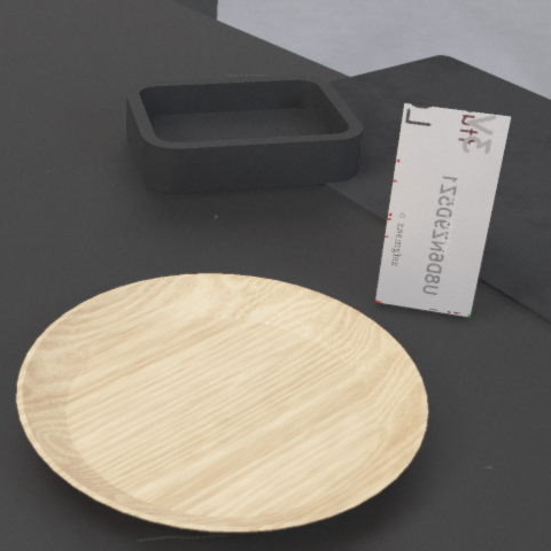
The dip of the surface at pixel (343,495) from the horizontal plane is 32 degrees.
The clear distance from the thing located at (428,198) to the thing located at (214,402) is 34 mm.
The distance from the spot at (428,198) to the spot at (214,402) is 151 mm.
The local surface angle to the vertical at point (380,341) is 45 degrees.
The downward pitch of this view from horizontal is 32 degrees.
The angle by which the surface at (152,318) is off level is 29 degrees.
